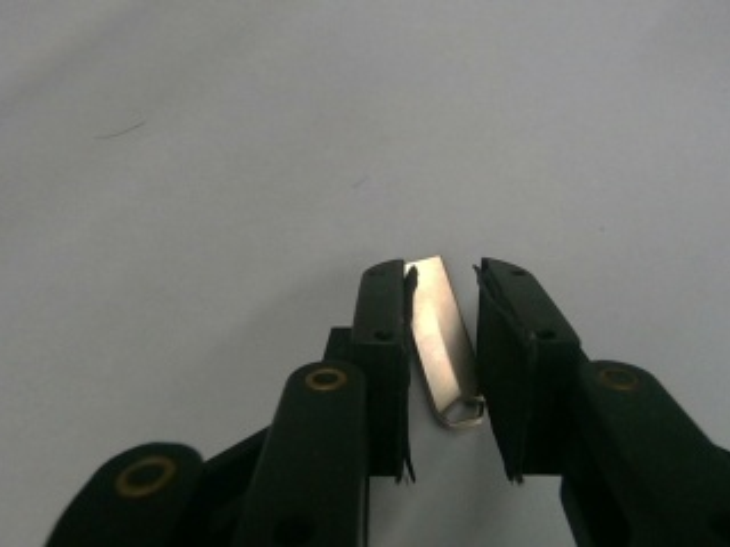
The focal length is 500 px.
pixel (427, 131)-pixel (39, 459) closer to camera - Pixel (39, 459).
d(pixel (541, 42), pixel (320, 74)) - 6.6 cm.
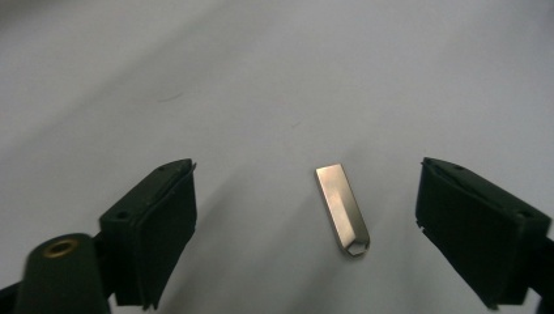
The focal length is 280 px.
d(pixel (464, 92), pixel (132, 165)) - 17.0 cm.
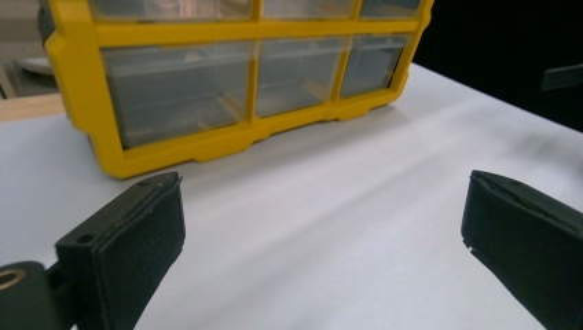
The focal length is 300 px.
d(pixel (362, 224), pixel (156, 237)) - 19.7 cm.
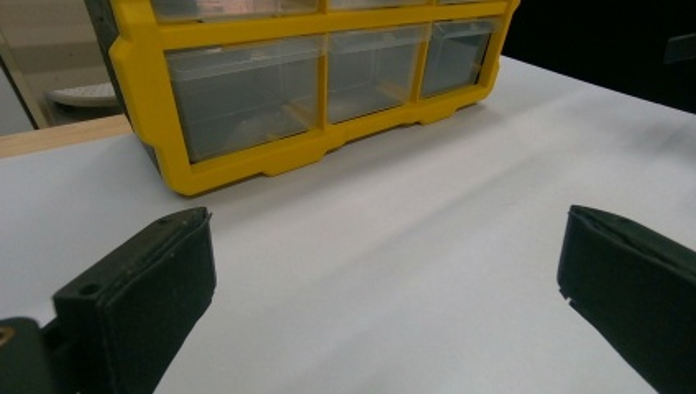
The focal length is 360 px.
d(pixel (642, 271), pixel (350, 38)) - 26.2 cm.
